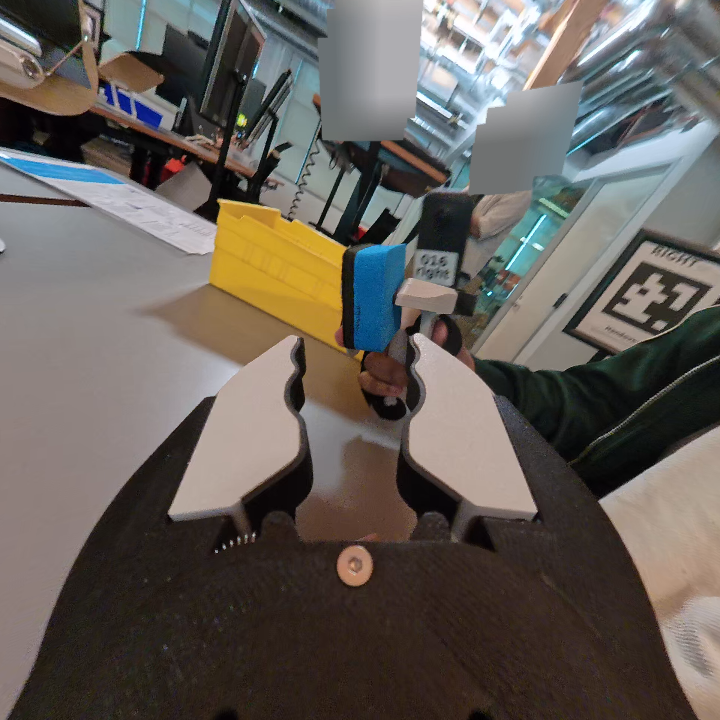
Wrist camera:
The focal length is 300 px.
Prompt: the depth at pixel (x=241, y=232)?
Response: 1.2 feet

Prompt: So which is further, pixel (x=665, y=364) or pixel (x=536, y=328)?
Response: pixel (x=536, y=328)

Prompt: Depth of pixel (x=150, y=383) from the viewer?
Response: 0.7 feet

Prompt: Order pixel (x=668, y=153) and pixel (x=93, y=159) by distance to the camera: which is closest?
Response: pixel (x=668, y=153)

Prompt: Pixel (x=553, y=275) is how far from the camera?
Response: 10.9 feet

